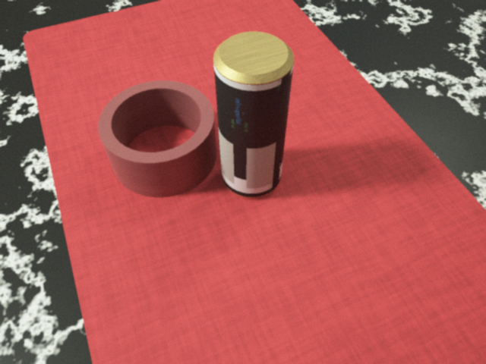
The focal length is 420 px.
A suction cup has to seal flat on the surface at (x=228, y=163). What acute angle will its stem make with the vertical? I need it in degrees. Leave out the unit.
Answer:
90
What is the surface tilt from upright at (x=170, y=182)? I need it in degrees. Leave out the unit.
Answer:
0
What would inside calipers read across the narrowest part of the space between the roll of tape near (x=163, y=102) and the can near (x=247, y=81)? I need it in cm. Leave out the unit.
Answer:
1.0
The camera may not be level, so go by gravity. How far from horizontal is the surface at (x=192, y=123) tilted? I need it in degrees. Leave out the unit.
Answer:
90
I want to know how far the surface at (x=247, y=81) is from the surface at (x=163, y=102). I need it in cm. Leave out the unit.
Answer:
15.5
